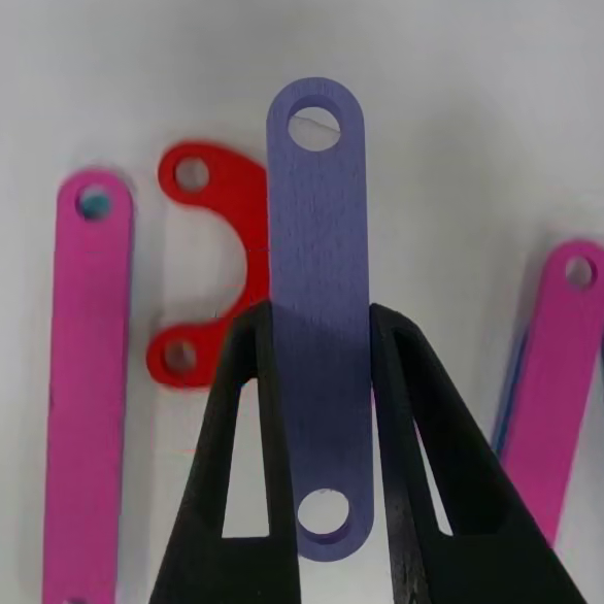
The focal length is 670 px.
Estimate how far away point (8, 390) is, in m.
0.188
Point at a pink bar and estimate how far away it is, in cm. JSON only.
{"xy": [87, 399], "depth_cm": 18.0}
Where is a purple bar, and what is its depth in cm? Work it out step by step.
Pixel: (316, 225)
Edges: (314, 77), (325, 561)
Size in pixels = sqrt((325 - 314)**2 + (561 - 77)**2) = 484 px
Real size ~ 8.8 cm
Depth = focal length * real size / size in pixels = 670 * 8.8 / 484 = 12.2 cm
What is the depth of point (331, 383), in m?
0.121
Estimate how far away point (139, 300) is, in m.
0.189
